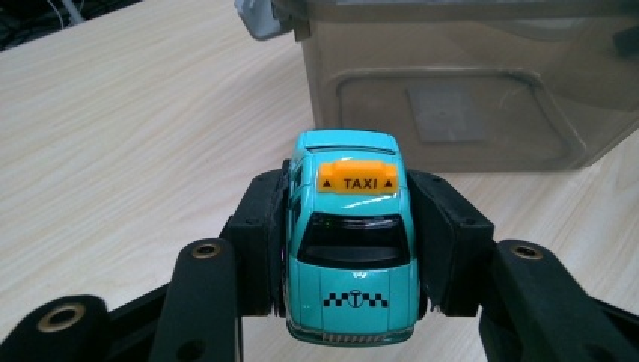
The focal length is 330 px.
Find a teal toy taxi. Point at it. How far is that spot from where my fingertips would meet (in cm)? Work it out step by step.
Where the fingertips would meet: at (347, 202), depth ≈ 11.4 cm
Teal toy taxi: at (351, 279), depth ≈ 8.1 cm
Ahead = object depth − fingertip depth = 8.1 − 11.4 = -3.3 cm
Right of the fingertips ≈ -0.2 cm
Down from the fingertips ≈ 1.7 cm
Total distance = √(ahead² + right² + down²) = √((-3.3)² + (-0.2)² + 1.7²) = 3.7 cm
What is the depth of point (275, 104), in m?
0.289
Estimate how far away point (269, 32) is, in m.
0.168
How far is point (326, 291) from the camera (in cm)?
8.1
